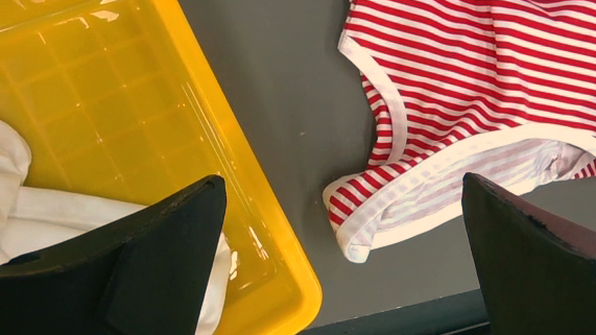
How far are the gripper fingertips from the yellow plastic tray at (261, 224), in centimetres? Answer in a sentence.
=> The straight-line distance between the gripper tips and the yellow plastic tray at (261, 224) is 11.2 centimeters.
